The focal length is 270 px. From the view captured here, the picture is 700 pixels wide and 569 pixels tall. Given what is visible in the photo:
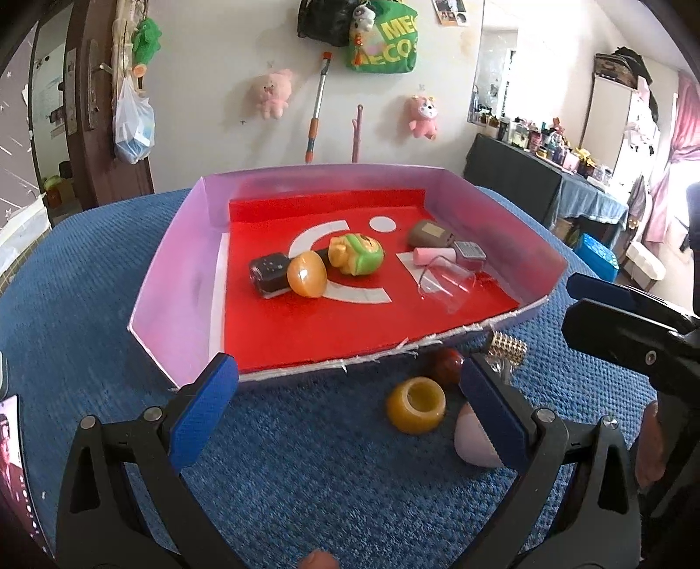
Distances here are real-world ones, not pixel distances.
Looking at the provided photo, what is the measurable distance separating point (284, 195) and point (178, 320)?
7.64 inches

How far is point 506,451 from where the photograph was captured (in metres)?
0.062

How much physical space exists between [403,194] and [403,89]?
3.856 ft

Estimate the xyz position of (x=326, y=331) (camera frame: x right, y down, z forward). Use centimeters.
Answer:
(-1.5, 3.7, 19.5)

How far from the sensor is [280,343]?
182 millimetres

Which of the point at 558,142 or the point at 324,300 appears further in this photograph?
the point at 558,142

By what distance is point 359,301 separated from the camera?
223mm

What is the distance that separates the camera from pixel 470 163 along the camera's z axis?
1.423m

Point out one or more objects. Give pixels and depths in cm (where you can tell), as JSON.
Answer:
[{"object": "cluttered dark table", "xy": [516, 175], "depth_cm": 110.7}, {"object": "blue cloth", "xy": [88, 307]}]

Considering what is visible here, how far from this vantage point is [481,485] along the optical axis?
111 mm

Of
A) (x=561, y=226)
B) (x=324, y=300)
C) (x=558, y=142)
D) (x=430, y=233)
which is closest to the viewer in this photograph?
(x=324, y=300)

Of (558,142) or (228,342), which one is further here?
(558,142)

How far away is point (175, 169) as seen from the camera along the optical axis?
1107mm

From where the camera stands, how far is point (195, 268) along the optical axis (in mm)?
221

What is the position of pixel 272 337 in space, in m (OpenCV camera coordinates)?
(-0.053, 0.041, 0.186)

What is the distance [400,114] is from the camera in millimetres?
1205

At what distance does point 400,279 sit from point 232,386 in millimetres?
185

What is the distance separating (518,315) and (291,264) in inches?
7.17
